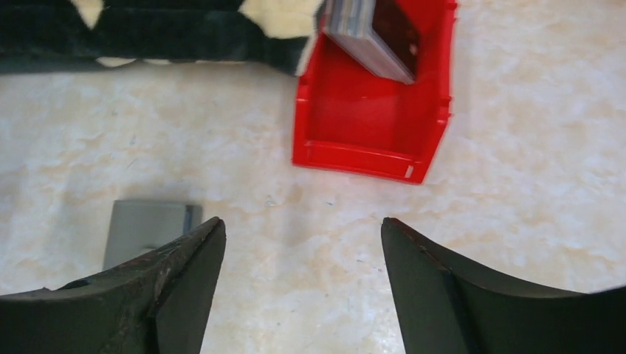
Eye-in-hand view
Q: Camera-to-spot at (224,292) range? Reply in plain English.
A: Depth: 0.295 m.
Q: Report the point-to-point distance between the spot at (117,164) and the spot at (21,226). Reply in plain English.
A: ~0.106 m
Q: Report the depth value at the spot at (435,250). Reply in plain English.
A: Maybe 0.102 m.
